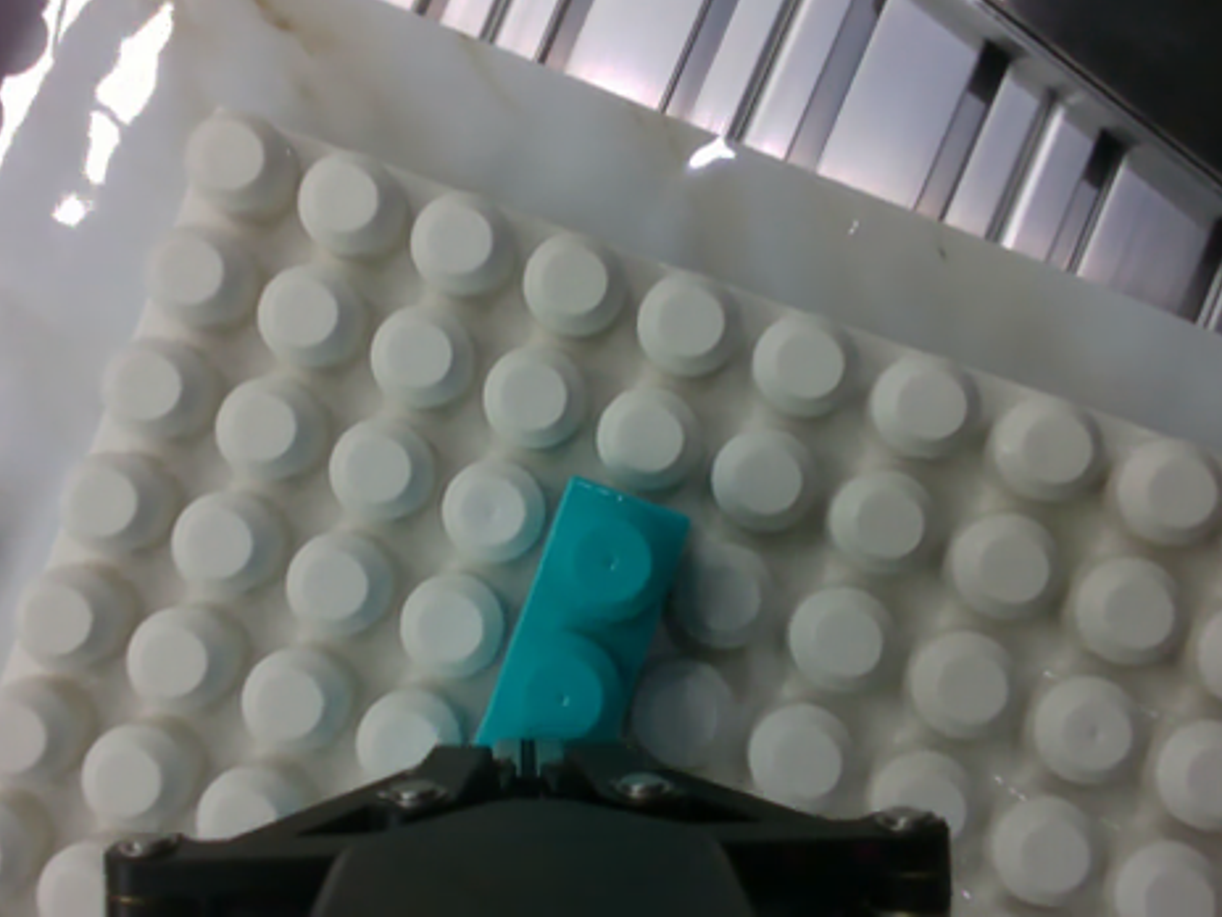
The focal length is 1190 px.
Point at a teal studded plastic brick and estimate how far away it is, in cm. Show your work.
Position in the image: (614, 536)
Edge pixels: (525, 609), (646, 652)
Size in the image = sqrt((646 - 525)^2 + (652 - 609)^2) = 128 px
True size ≈ 3.2 cm
Distance = focal length * true size / size in the image = 1190 * 3.2 / 128 = 29.8 cm
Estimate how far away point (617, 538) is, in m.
0.278
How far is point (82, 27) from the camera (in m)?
0.360
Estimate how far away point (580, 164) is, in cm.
35.1
